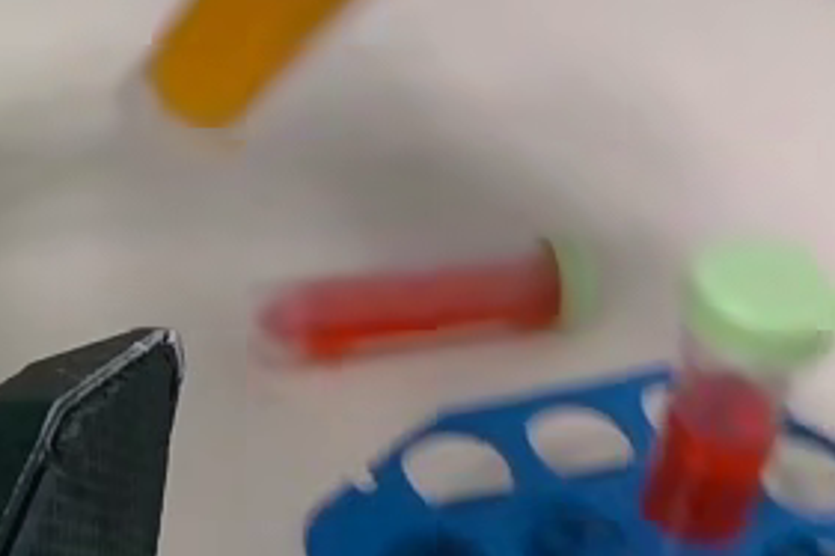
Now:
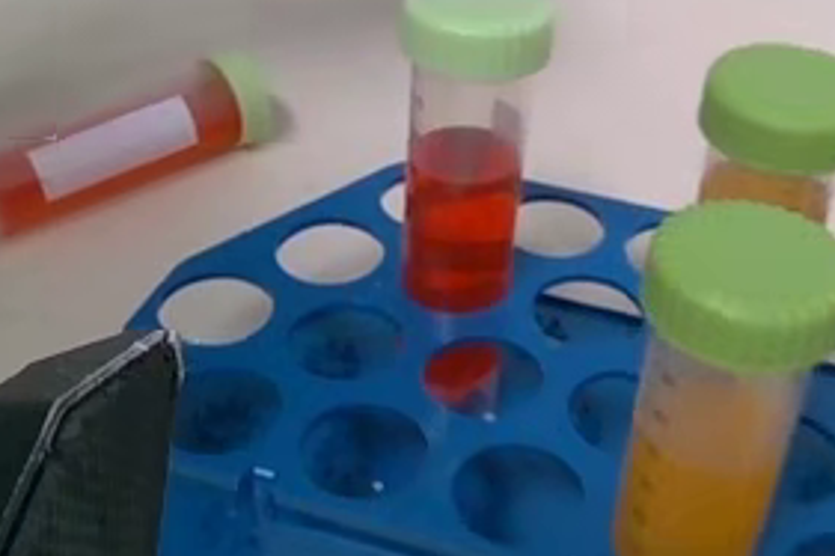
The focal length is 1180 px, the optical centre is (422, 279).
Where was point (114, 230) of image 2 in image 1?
[393, 348]
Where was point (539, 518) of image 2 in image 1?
out of view
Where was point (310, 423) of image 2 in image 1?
out of view
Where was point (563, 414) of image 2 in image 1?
out of view
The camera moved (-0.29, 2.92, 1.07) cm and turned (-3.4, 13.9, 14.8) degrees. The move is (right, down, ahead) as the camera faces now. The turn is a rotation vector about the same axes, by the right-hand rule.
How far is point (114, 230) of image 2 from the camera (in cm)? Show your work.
Same point in image 1: (393, 348)
Lens distortion: small
Corrected for the turn = (393, 348) rotated by (3.4, -13.9, -14.8) degrees = (113, 323)
Shift in y = 323 - 230 = 93 px
Pixels from centre = 323 - 279 = 44 px
Depth = (focal length * move down - pixels from centre * move ahead) / shift = (1180 * 2.92 - 44 * 1.07) / 93 = (3445.6 - 47.08) / 93 = 3398.52 / 93 = 36.5 cm
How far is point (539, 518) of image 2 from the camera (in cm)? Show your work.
Same point in image 1: out of view, so can't triangulate
Depth by eye: about 24.3 cm
